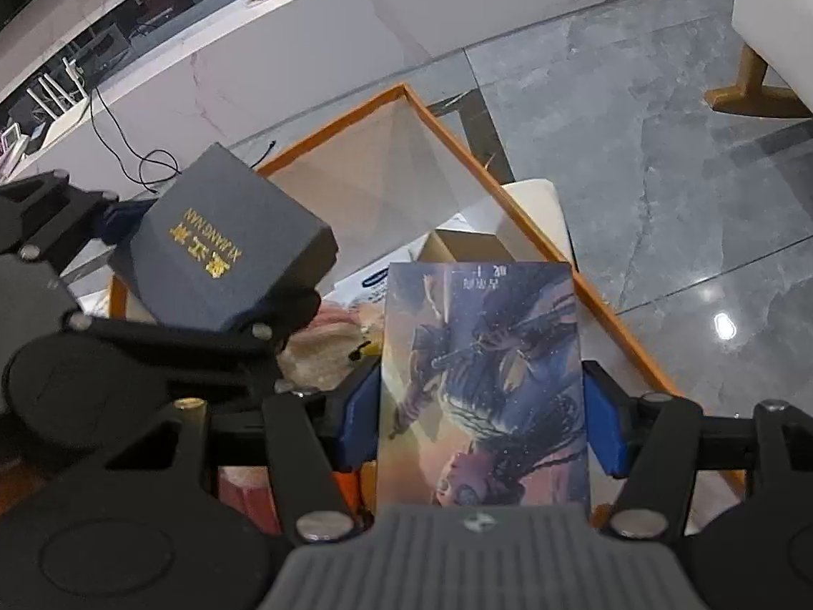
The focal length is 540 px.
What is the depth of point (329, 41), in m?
1.198
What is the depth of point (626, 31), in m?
1.170
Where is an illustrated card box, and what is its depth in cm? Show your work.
Location: (486, 384)
Edges: (383, 383), (583, 386)
Size in pixels = √((583 - 383)² + (386 - 383)²) = 200 px
True size ≈ 4.8 cm
Depth = focal length × true size / size in pixels = 540 × 4.8 / 200 = 13.0 cm
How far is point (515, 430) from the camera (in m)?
0.119
